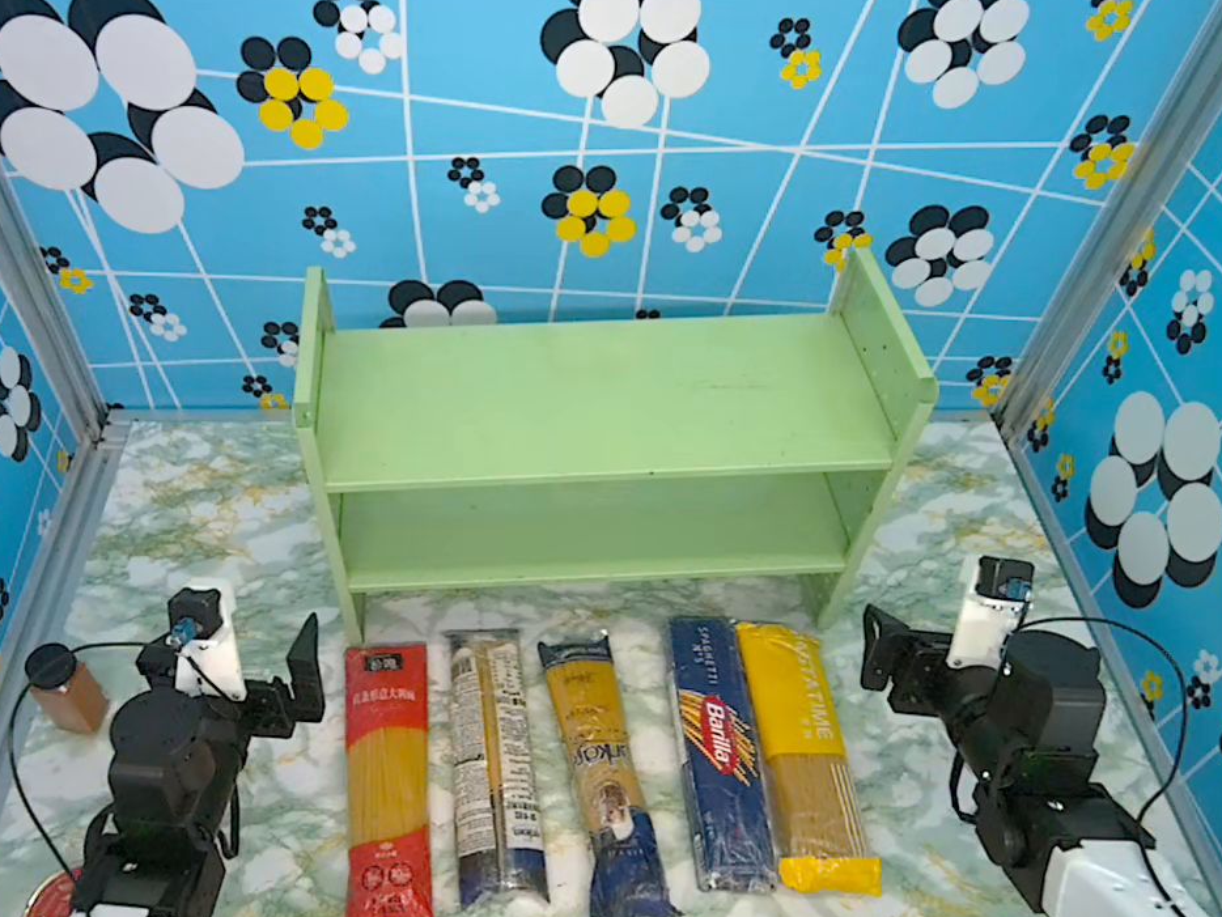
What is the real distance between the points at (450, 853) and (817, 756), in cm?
35.4
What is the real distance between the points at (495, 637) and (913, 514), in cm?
52.4
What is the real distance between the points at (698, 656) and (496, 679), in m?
0.204
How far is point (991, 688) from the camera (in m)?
0.681
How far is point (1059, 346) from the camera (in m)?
1.137
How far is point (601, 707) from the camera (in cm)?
93.6
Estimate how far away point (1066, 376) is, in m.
1.153
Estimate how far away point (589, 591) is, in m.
1.056
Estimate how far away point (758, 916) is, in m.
0.844
